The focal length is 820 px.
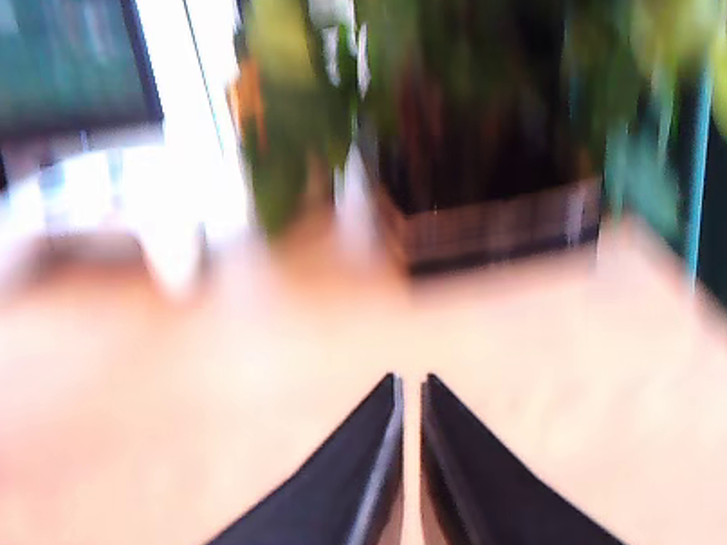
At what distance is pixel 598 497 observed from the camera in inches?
13.30

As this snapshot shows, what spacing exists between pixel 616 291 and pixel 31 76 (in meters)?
0.328

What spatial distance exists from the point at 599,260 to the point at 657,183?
6.6 centimetres

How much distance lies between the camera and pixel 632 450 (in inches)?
13.96

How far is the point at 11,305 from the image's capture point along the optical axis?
0.519 m

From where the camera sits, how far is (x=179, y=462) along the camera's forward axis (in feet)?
1.272

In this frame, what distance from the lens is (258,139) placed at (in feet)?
1.672

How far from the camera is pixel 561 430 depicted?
370 mm

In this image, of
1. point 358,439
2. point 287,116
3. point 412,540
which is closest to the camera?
point 358,439

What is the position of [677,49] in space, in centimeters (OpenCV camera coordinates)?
(14.6, -10.4, 37.3)

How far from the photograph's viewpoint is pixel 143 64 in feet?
1.377

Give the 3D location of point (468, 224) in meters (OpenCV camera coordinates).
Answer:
(0.059, -0.027, 0.458)

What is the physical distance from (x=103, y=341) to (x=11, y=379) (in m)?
0.050

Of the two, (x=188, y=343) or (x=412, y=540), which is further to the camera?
(x=188, y=343)

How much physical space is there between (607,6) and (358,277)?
0.208 meters

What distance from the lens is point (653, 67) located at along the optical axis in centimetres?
39.0

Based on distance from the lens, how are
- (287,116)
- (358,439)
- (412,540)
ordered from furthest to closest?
(287,116), (412,540), (358,439)

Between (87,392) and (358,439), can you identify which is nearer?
(358,439)

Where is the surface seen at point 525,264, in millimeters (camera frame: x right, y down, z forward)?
(95, -5, 476)

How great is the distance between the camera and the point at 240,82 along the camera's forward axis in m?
0.498

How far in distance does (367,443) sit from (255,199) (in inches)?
18.80

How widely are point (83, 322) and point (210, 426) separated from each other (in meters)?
0.136
